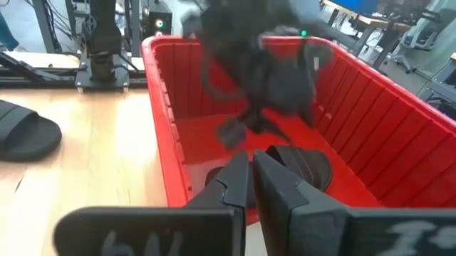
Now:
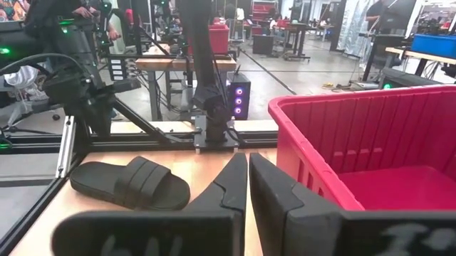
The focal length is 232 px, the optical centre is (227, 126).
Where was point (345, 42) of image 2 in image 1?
out of view
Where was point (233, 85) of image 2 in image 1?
[152, 15]
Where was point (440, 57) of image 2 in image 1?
[347, 9]
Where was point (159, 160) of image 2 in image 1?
[29, 100]
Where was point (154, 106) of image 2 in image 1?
[46, 30]
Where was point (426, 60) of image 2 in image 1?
[338, 11]
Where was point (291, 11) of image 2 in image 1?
out of view
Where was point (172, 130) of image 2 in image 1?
[50, 65]
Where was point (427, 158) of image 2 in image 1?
hidden
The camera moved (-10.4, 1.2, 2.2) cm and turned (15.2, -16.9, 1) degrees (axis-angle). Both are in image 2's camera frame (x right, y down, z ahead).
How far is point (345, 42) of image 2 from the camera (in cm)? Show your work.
Same point in image 1: out of view, so can't triangulate
Depth by eye ≈ 520.8 cm
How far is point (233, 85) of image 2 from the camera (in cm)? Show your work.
Same point in image 1: (152, 15)
Lens distortion: small
Without the rotation = (152, 15) rotated by (-15.2, 16.9, -1) degrees = (225, 88)
Shift in x = 225 - 233 = -8 px, too small to triangulate
Depth by eye ≈ 277.7 cm
